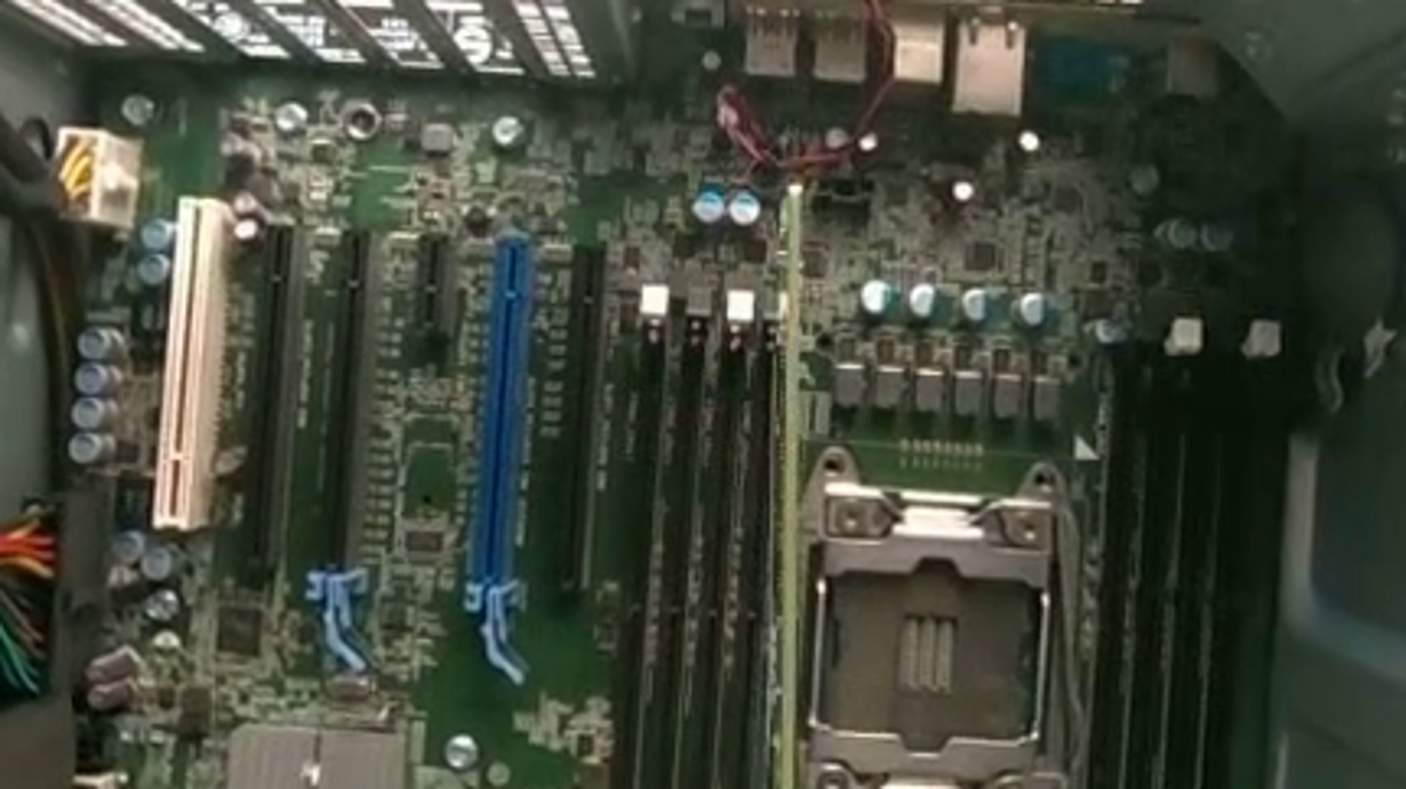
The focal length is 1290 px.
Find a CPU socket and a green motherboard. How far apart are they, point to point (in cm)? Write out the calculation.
CPU socket: at (944, 699), depth: about 33.5 cm
Green motherboard: at (481, 608), depth: about 32.8 cm
Gap across the image: about 12.2 cm
Depth gap = 33.5 - 32.8 = 0.7 cm
Straight-line distance = sqrt(gap across the image^2 + depth gap^2) = sqrt(12.2^2 + 0.7^2) = 12.2 cm
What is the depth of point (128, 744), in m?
0.34
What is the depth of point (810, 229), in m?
0.34
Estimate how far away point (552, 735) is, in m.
0.34
